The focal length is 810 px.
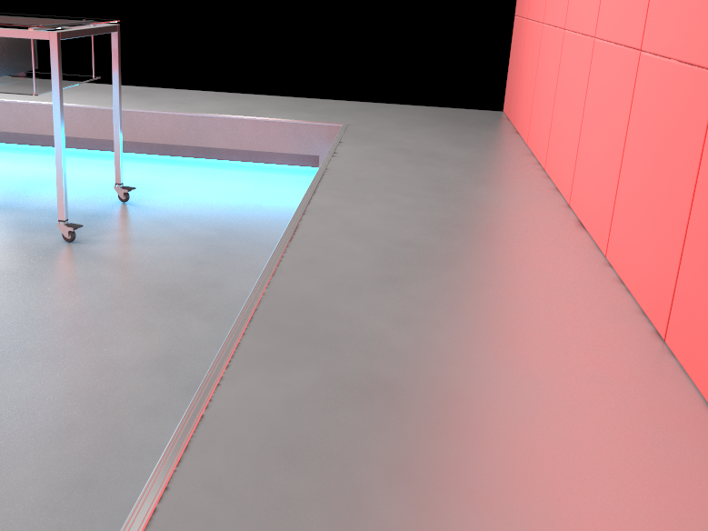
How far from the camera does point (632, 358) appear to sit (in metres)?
1.47

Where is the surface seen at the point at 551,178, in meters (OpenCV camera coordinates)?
(0.68, -0.30, 2.82)

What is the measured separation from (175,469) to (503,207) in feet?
5.25

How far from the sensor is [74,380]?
1.75 meters

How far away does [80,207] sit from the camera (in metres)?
3.01

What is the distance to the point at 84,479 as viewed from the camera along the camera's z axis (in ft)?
4.66

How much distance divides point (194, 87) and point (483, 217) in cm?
263

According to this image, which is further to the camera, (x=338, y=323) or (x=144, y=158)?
(x=144, y=158)

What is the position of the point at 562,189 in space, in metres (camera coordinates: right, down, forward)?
(0.67, -0.24, 2.62)

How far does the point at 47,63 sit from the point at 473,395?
3.94 metres

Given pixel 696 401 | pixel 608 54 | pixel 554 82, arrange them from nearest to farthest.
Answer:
pixel 696 401 → pixel 608 54 → pixel 554 82

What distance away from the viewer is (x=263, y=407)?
47.6 inches

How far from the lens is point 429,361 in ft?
4.59

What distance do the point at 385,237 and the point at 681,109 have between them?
2.54 feet

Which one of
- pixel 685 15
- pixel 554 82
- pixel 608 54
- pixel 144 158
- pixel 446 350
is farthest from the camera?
pixel 144 158

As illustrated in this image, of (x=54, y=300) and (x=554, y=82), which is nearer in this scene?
(x=54, y=300)

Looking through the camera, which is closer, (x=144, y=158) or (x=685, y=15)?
(x=685, y=15)

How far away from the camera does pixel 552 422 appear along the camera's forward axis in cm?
123

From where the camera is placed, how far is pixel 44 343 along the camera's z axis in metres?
1.91

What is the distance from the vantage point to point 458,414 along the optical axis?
1.24 m

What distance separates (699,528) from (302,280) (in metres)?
0.94

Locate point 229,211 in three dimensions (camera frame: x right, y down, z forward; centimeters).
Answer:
(-48, -21, 310)

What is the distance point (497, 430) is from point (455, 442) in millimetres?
77
